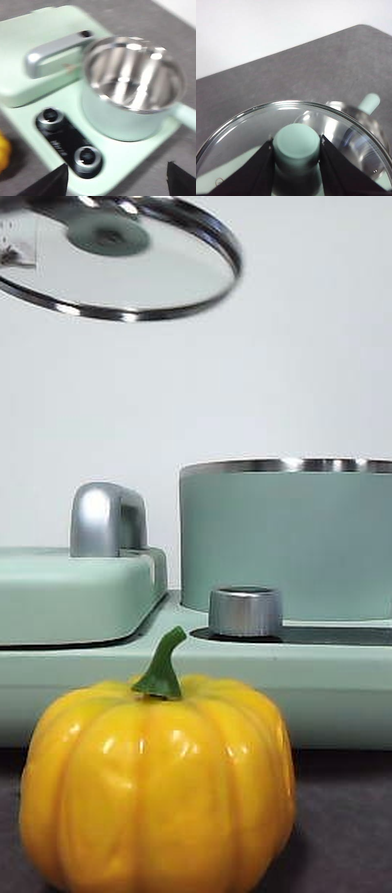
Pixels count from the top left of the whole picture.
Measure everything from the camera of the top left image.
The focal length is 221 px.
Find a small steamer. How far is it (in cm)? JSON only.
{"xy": [130, 93], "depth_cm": 38.7}
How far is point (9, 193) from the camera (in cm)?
32.9
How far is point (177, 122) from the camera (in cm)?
40.2
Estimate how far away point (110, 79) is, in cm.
38.5
